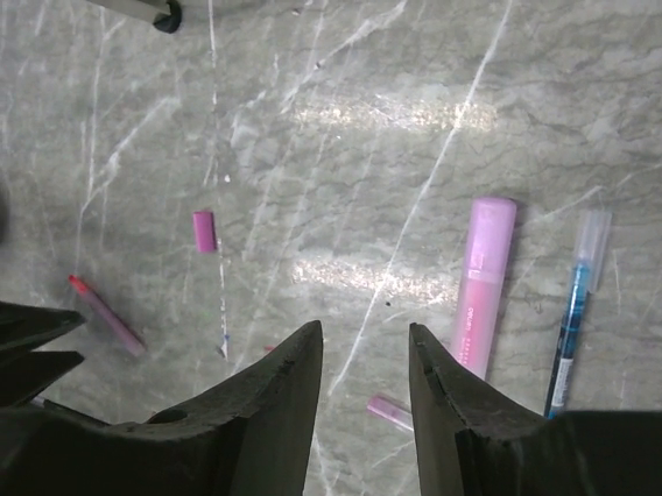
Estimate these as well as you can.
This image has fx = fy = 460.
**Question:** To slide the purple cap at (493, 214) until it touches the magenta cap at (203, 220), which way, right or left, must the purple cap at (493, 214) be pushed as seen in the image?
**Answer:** Left

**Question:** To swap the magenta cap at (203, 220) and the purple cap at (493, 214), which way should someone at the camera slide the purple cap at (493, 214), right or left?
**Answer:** Left

